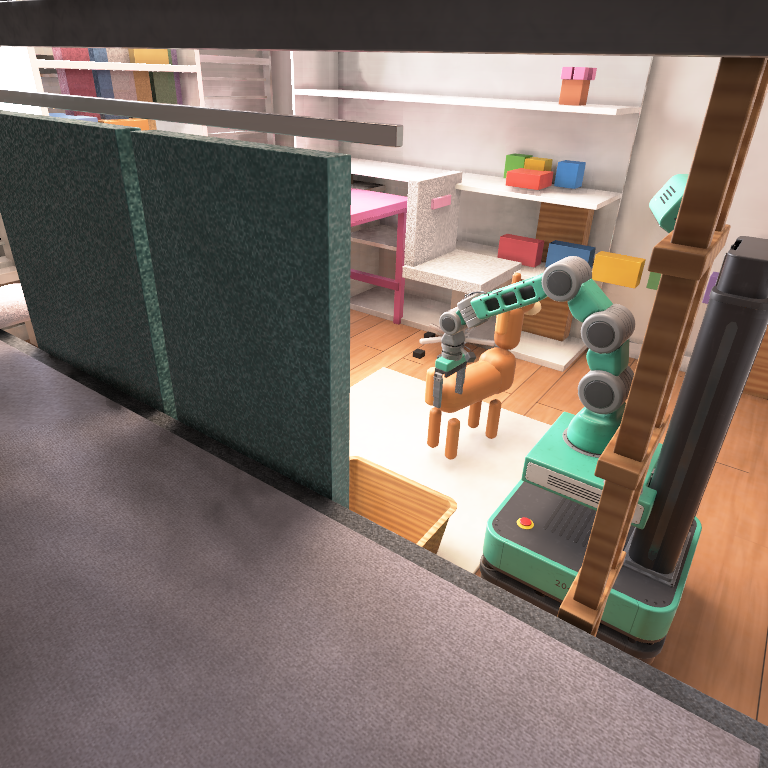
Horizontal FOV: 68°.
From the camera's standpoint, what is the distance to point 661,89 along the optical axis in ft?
8.899

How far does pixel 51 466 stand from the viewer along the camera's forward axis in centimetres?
119.0

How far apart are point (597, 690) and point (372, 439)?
1669 millimetres

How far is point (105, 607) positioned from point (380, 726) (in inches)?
18.21

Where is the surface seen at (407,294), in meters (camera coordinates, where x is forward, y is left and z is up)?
(3.947, -0.162, 0.619)

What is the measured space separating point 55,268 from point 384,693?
1.335 metres

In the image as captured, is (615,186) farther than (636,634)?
Yes

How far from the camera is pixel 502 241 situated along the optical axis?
3.101m

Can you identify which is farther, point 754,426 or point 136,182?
point 754,426

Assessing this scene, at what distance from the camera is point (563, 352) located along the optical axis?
319.0 centimetres

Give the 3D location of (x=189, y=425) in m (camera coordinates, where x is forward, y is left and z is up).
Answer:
(1.398, 0.476, -0.102)

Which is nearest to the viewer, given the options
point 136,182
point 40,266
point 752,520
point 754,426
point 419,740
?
point 419,740

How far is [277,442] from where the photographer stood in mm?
1211

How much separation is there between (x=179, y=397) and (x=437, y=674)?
0.889 m

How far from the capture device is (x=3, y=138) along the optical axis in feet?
4.590

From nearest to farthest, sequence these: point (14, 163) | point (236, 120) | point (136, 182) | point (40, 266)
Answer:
point (236, 120)
point (136, 182)
point (14, 163)
point (40, 266)

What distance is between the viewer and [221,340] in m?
1.190

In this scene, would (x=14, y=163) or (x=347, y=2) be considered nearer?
(x=347, y=2)

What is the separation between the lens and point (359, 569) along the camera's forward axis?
3.185 feet

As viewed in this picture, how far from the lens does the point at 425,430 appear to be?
8.164 feet

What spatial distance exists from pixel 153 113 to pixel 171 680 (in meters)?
0.994

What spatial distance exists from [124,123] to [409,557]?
8.104ft

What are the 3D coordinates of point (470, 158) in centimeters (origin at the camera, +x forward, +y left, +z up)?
(334.2, -50.6, 132.0)
